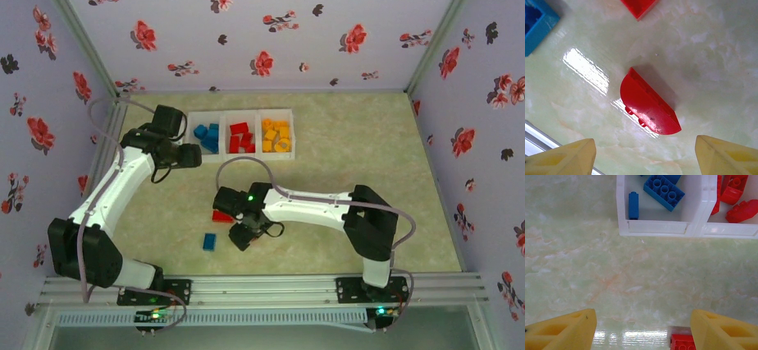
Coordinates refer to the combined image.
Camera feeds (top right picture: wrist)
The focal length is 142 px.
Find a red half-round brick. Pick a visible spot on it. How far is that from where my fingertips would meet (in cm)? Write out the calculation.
Where the fingertips would meet: at (645, 143), depth ≈ 9.3 cm
Red half-round brick: at (649, 107), depth ≈ 11.0 cm
Forward = object depth - fingertip depth = 11.0 - 9.3 = 1.7 cm
Right of the fingertips ≈ 0.3 cm
Down from the fingertips ≈ -2.1 cm
Distance = √(forward² + right² + down²) = √(1.7² + 0.3² + (-2.1)²) = 2.7 cm
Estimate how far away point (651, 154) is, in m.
0.165
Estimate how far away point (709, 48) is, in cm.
12.6
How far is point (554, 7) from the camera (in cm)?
11.8
